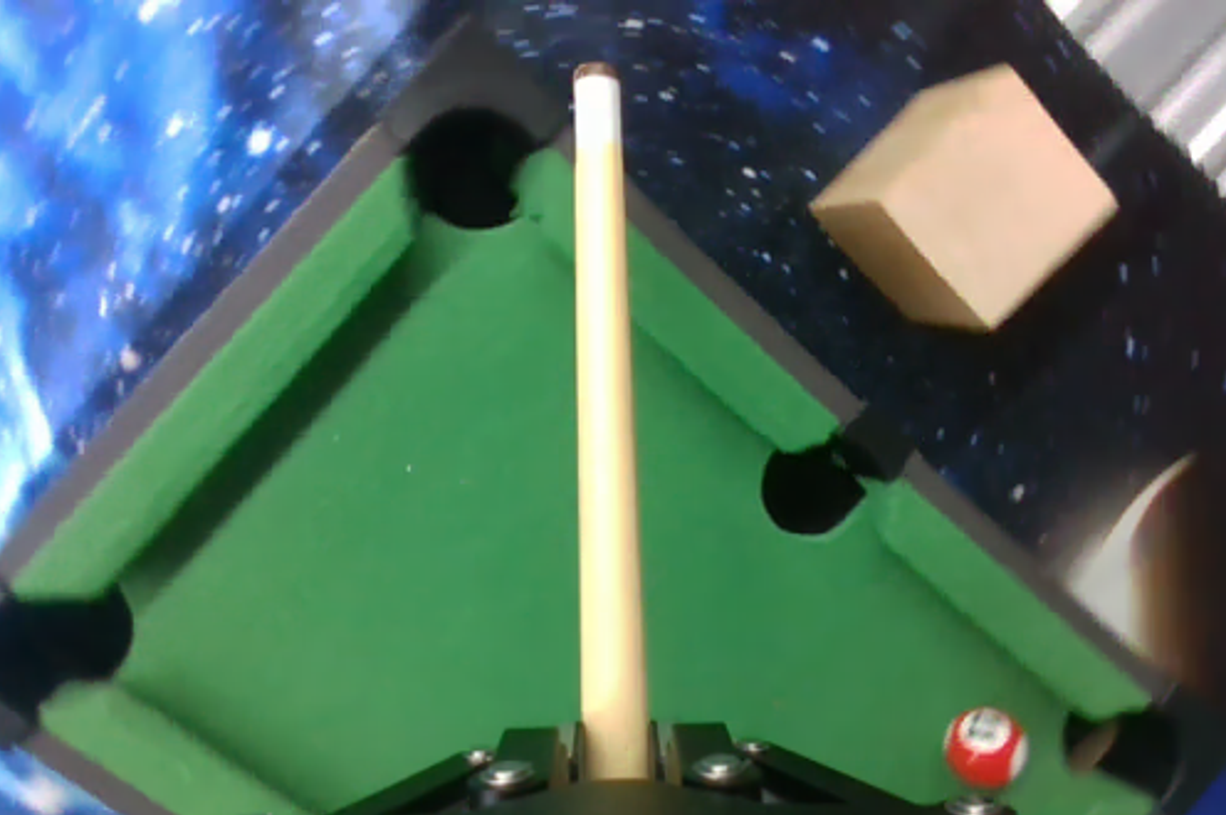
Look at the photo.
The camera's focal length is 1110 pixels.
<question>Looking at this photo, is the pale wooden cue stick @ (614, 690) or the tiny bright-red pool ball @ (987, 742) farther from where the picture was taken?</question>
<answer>tiny bright-red pool ball</answer>
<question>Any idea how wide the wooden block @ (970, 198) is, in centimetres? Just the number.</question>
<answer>7.6</answer>
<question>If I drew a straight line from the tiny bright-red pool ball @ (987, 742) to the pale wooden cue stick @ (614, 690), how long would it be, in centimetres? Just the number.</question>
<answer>23.7</answer>
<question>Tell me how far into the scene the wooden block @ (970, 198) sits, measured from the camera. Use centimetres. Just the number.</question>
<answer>34.5</answer>
